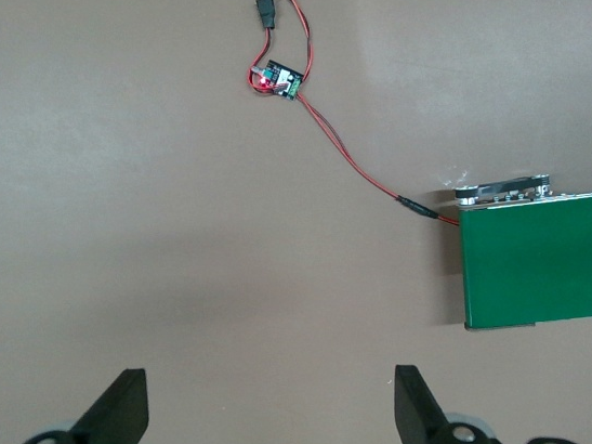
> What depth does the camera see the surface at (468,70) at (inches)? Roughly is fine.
approximately 21 inches
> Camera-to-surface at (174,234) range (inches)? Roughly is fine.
approximately 23 inches
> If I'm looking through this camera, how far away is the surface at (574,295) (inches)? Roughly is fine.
approximately 19 inches
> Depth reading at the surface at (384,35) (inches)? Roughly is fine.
approximately 21 inches
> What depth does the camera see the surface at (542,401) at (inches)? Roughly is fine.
approximately 23 inches
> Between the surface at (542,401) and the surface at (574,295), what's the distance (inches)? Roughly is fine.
approximately 8 inches
